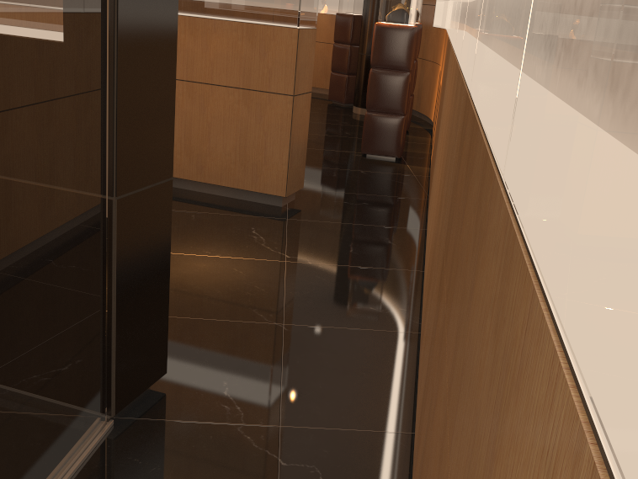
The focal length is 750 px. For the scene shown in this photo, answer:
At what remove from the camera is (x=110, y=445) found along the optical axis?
2840 millimetres

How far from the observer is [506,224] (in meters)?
0.92

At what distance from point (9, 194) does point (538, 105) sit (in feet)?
5.30

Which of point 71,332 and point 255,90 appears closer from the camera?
point 71,332

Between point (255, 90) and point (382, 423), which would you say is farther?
point (255, 90)

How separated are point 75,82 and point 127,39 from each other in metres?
0.33

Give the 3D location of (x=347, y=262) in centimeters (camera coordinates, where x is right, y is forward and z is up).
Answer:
(19, 506, -15)

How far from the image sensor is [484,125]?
1525mm

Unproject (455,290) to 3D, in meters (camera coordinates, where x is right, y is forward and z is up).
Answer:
(0.31, 1.67, -0.11)

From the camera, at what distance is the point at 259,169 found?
616 cm

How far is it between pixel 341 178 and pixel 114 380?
15.7 feet

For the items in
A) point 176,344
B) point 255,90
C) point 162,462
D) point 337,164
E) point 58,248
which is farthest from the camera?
point 337,164

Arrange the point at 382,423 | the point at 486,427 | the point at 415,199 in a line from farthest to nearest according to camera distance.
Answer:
the point at 415,199
the point at 382,423
the point at 486,427

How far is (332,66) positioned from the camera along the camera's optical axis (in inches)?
502

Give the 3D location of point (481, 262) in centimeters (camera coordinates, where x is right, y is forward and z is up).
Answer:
(26, 118, -4)

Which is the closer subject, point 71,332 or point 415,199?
point 71,332

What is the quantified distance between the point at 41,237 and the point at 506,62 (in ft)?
5.04

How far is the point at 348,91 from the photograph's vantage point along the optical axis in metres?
12.6

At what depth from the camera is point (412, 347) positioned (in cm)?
388

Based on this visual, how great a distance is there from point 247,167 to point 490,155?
16.4ft

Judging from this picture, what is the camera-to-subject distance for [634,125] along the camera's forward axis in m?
0.43

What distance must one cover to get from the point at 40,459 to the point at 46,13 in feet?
4.53

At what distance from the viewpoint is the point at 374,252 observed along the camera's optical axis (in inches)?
209
